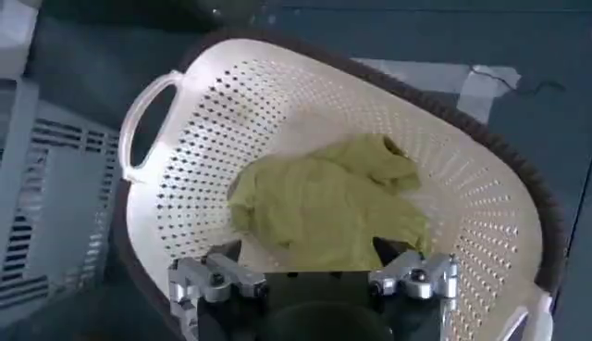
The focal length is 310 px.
**How much more distant than the point at x=282, y=58 is the point at x=173, y=144? Measure in centimeters. Roughly is fine.**
7

**So how far away from us is the point at x=568, y=207 in this picture? Measure in centimeters. Roughly is fine.**
37

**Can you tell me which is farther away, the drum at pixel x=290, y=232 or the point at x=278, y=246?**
Not found.

